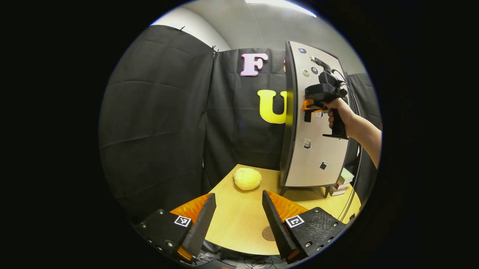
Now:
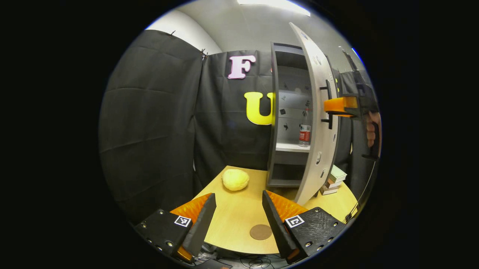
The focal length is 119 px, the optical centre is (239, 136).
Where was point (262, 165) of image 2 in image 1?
[274, 164]
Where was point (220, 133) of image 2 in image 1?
[232, 130]
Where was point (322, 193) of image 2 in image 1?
[331, 194]
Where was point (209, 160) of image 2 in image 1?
[219, 158]
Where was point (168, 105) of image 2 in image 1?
[178, 100]
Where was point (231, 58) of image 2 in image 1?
[243, 55]
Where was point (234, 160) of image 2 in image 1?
[246, 158]
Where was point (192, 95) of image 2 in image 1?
[203, 92]
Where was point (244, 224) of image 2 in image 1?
[257, 224]
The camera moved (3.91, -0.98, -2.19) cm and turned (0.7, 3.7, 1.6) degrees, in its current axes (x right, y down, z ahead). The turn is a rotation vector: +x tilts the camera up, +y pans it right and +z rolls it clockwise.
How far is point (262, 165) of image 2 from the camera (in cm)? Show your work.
Match in image 1: (274, 164)
Lens distortion: too large to triangulate
Depth ~ 106.3 cm
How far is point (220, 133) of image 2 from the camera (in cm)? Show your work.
Match in image 1: (232, 130)
Lens distortion: small
Corrected for the turn = (232, 130) rotated by (-0.7, -3.7, -1.6) degrees = (224, 132)
Parallax in x = 224 - 220 = 4 px, too small to triangulate
Depth ~ 116.1 cm
